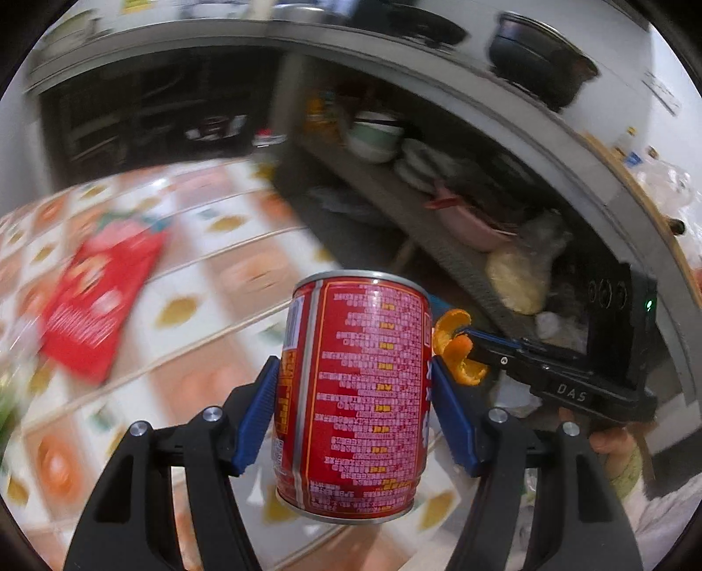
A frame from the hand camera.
[request] Ranking the spot at pixel <553, 171> and the spot at pixel <385, 122> by distance from the camera, which comes out farther?
[reply] the spot at pixel <385, 122>
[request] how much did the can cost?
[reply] can't tell from the photo
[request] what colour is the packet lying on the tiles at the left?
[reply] it's mostly red.
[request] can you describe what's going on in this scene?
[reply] a gripper with blue-tipped jaws is around a can covered in printed text, over a patterned tiled surface. another black device with orange tips reaches in from the right, with a hand near it. behind them are curved-looking counters and shelves with pots, bowls and bags.
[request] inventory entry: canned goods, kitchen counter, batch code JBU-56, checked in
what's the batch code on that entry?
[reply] JBU-56
[request] Depth estimate for the upright red can at <355, 395>, please. Answer in cm.
[reply] 7.7 cm
